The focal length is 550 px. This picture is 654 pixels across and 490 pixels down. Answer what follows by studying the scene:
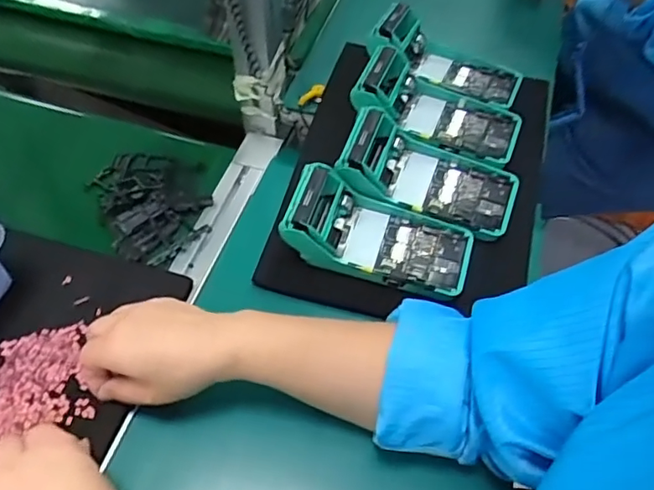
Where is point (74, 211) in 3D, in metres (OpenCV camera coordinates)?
(-0.452, -0.061, 0.983)

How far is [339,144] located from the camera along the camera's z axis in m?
0.629

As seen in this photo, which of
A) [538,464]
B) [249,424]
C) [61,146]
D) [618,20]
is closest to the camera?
[538,464]

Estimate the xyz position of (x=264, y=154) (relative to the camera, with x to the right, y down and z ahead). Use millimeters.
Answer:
(-71, -102, 621)

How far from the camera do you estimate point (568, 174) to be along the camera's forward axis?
752mm

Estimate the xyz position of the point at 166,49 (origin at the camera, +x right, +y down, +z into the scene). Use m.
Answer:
(-0.200, -0.244, 0.684)

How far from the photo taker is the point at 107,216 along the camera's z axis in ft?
1.784

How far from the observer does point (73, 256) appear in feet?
1.722

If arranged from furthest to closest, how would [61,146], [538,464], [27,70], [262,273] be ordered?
[61,146] > [27,70] > [262,273] > [538,464]

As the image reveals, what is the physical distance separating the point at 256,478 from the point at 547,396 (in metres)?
0.233

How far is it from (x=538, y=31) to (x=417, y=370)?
592mm

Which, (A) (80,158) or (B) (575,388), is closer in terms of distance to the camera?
(B) (575,388)

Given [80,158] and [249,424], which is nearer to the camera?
[249,424]

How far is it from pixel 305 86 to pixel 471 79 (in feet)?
0.636

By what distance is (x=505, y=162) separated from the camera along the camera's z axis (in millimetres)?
533

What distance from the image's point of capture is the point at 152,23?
67.6 cm

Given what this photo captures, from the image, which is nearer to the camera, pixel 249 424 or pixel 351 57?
pixel 249 424

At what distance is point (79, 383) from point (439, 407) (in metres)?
0.293

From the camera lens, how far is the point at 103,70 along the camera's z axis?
702 mm

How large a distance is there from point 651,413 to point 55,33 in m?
0.755

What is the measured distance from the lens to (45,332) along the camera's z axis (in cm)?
47.8

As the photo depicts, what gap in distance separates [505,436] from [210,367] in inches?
8.22

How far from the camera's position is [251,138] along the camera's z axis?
2.065 feet
